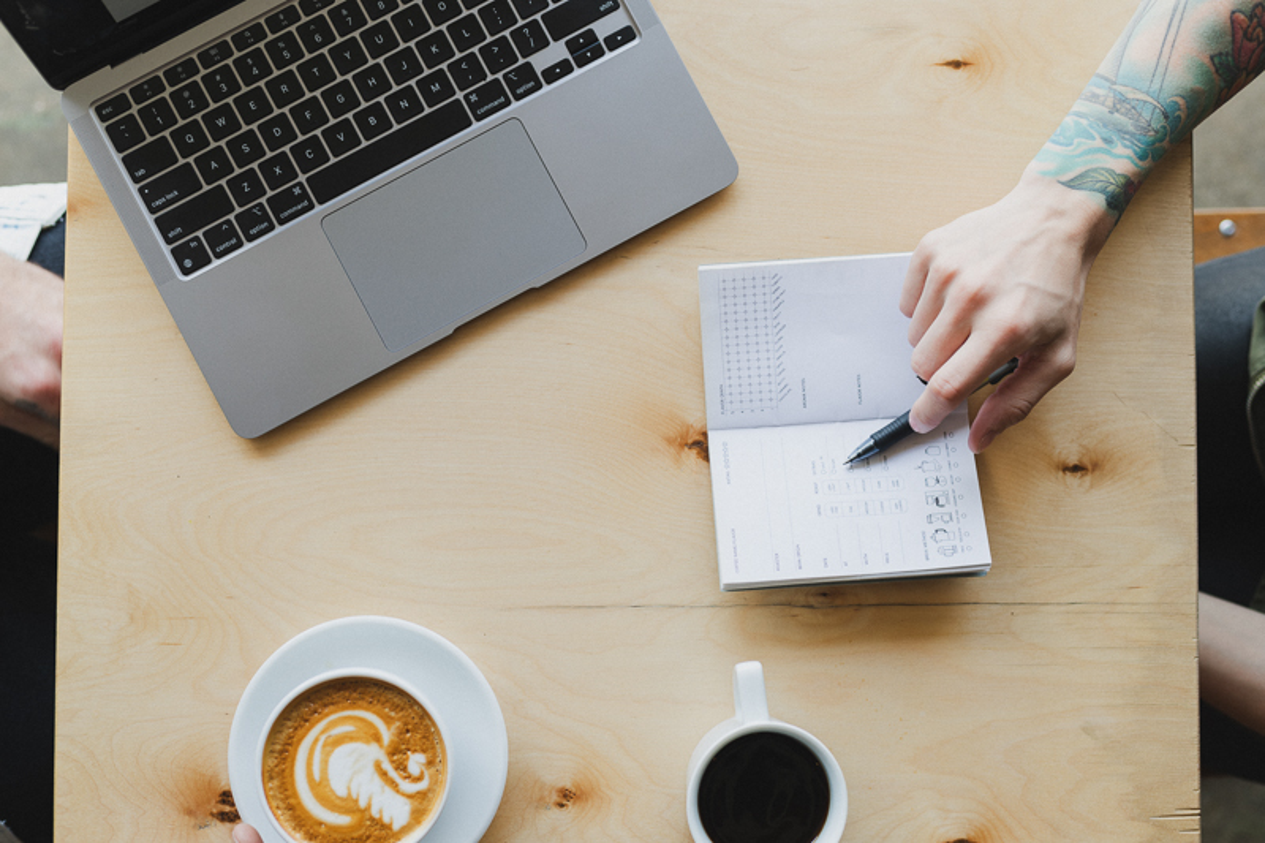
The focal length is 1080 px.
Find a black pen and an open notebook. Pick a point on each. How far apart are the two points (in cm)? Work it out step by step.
Black pen: pixel (903, 423), depth ≈ 57.3 cm
Open notebook: pixel (813, 419), depth ≈ 58.6 cm
Gap across the image ≈ 4.6 cm
Depth gap = 58.6 − 57.3 = 1.3 cm
Distance = √(gap across the image² + depth gap²) = √(4.6² + 1.3²) = 4.8 cm
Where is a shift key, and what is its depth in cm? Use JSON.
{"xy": [195, 214], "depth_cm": 57.0}
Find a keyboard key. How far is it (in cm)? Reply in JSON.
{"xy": [388, 151], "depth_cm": 57.6}
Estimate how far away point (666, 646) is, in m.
0.578
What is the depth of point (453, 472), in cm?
58.7
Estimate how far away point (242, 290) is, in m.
0.572
